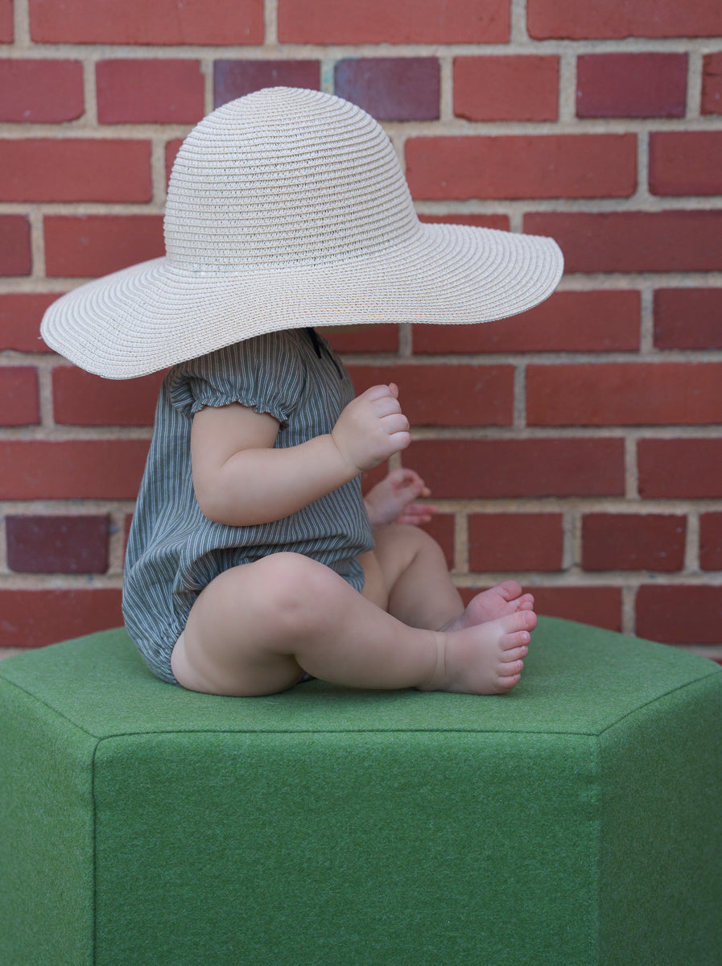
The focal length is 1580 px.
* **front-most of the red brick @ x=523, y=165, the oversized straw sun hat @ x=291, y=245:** oversized straw sun hat
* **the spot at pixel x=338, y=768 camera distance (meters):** 1.06
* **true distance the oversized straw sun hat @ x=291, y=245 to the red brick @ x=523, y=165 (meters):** 0.35
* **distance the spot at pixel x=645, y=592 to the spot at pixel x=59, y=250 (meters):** 0.62
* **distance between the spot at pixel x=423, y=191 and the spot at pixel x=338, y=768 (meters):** 0.58
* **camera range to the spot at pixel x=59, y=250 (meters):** 1.41
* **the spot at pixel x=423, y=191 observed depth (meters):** 1.41
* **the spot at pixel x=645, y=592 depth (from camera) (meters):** 1.47
